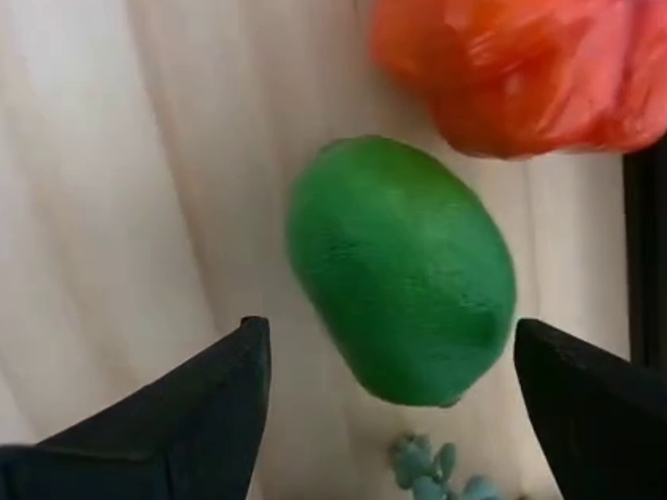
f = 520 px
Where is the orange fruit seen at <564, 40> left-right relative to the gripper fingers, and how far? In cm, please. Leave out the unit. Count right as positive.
2.6
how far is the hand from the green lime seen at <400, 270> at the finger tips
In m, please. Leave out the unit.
0.016
